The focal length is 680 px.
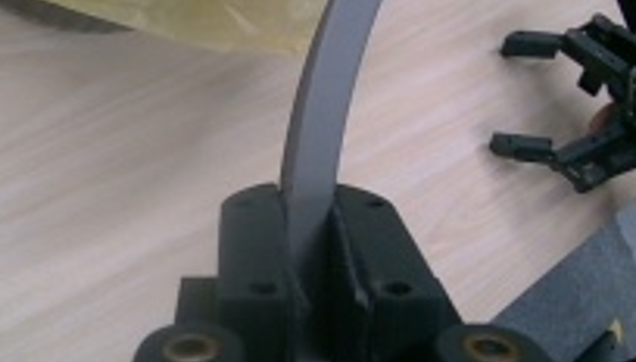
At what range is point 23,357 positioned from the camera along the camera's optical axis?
28.8cm

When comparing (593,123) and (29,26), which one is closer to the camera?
(29,26)

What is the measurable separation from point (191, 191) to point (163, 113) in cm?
4.4

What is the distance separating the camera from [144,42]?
353 mm

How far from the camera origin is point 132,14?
0.279m

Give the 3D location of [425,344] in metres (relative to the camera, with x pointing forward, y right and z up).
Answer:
(0.078, 0.012, -0.019)

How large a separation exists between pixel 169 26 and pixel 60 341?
152 mm

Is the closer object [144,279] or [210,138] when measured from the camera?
[144,279]

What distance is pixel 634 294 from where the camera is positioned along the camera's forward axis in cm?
182.3

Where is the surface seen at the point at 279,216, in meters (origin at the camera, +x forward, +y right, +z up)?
(0.096, -0.006, -0.005)

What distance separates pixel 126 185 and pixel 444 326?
0.278 meters

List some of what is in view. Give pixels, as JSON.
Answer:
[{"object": "band", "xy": [322, 154]}]

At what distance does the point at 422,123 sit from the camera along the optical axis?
47.3 cm

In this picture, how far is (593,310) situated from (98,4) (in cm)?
166.3

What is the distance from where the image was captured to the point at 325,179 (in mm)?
105

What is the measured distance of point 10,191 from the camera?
29.7 cm

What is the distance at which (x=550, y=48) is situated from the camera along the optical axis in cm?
51.9

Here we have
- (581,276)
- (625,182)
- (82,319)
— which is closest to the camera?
(82,319)
